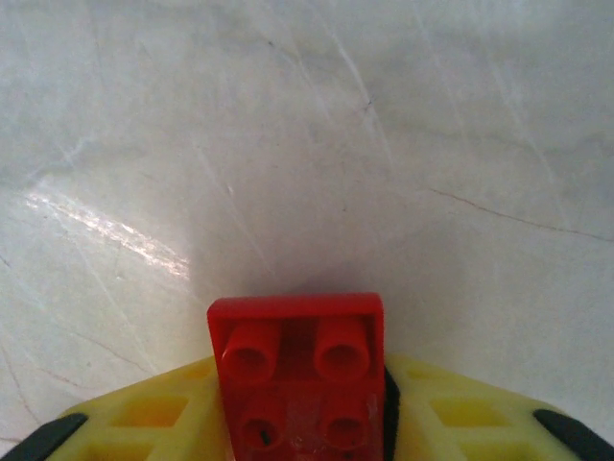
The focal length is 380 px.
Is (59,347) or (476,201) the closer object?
(476,201)

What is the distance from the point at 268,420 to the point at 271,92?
62mm

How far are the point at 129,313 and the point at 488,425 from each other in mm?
81

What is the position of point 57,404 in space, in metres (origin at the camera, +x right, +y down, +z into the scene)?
(-0.069, 0.049, 0.105)

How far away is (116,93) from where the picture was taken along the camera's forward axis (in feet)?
0.240

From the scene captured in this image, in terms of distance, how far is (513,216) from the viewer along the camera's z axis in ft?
0.250

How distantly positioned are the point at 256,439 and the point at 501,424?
0.045 m

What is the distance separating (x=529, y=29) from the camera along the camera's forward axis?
64 millimetres

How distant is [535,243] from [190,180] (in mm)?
73

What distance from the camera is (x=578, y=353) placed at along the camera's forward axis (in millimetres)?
86

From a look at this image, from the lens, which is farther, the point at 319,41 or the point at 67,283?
the point at 67,283

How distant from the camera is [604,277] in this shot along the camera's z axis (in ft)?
0.260

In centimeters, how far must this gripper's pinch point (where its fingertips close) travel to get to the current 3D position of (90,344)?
5.7

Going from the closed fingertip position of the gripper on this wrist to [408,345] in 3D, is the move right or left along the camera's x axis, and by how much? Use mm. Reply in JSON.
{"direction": "right", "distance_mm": 24}

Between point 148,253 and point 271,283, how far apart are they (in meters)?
0.029

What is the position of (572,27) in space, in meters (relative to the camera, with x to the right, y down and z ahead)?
(0.046, -0.035, 0.064)

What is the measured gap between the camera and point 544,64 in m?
0.066

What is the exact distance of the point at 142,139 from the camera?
7.6cm

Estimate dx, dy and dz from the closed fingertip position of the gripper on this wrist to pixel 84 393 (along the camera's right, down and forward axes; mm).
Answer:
(-61, 9, 10)

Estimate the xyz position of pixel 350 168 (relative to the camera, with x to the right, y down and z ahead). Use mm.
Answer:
(10, -13, 75)

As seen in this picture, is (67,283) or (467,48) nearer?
(467,48)

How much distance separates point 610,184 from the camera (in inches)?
2.85

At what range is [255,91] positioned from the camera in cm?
7.1

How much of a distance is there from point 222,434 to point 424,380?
0.042m
